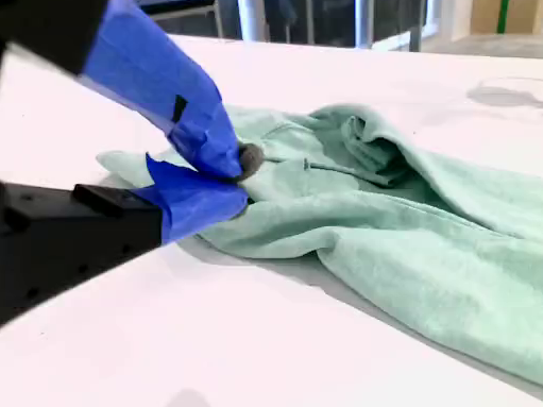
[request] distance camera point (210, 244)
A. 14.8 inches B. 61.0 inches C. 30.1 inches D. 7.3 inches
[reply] D
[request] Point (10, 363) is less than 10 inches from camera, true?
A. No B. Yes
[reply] B
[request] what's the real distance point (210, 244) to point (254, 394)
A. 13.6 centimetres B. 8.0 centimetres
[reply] B
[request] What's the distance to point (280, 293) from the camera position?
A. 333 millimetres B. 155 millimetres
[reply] B
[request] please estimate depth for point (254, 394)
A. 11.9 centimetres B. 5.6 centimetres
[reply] A
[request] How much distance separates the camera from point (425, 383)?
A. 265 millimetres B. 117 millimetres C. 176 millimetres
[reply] B
